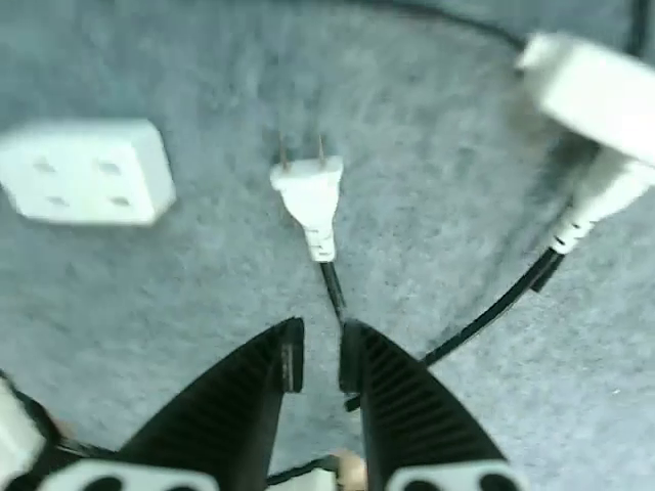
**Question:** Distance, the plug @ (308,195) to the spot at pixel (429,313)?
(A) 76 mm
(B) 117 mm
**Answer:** (A) 76 mm

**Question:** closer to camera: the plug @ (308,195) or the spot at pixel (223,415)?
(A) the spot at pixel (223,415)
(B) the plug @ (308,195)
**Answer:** (A) the spot at pixel (223,415)

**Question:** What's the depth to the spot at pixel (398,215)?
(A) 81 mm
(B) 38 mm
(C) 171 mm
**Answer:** (C) 171 mm

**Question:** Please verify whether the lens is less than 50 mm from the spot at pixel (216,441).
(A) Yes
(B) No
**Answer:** (B) No

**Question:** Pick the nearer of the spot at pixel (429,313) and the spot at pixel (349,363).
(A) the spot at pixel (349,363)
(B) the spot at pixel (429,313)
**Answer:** (A) the spot at pixel (349,363)

